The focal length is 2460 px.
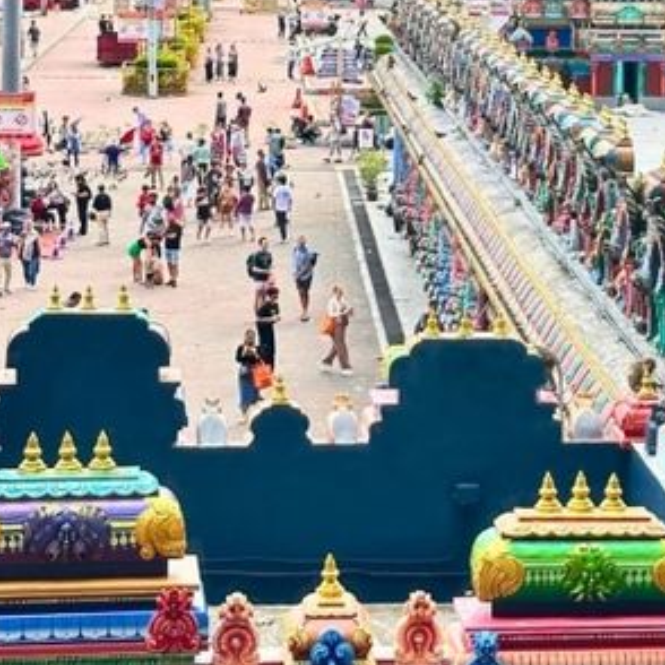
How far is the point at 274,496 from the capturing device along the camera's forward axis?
15.2 meters

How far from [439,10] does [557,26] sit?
4313mm

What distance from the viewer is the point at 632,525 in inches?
378

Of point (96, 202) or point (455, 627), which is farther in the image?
point (96, 202)

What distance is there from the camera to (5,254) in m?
36.8

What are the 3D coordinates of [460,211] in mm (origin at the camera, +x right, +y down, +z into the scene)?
(1595, -1511, 30634)

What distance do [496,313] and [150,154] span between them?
2561cm

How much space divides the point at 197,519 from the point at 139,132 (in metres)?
38.8

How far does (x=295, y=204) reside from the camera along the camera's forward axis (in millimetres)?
47440

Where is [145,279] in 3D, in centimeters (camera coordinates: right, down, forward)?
(-283, -81, 3750)

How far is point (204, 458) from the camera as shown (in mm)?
15278

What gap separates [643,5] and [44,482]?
42.2 m

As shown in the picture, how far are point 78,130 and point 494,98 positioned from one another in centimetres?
2480

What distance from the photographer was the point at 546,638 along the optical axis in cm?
937

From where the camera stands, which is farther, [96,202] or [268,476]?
[96,202]

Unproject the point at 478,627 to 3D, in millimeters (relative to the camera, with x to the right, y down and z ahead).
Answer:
(557, 1127, 9398)

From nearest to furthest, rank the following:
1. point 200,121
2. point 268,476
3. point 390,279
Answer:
point 268,476
point 390,279
point 200,121

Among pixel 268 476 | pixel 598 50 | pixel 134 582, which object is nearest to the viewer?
pixel 134 582

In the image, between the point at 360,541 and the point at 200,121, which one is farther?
the point at 200,121

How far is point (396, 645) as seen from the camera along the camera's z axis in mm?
9539

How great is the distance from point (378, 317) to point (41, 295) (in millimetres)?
5061

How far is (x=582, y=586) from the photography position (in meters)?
9.44

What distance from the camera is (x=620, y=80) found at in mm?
49830
